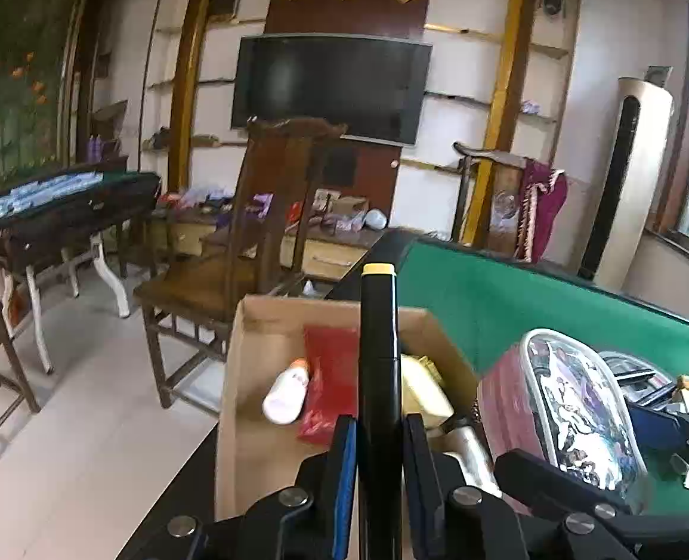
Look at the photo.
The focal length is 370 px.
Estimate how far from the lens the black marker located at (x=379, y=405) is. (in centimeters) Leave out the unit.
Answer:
11.1
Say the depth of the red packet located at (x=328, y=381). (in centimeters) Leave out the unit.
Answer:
27.9
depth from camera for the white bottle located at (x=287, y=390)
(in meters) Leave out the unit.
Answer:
0.256
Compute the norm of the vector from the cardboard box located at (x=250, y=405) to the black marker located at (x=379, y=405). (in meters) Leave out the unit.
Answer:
0.195
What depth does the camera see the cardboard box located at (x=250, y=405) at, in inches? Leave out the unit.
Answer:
10.8
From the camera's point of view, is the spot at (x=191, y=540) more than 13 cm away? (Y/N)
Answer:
N.
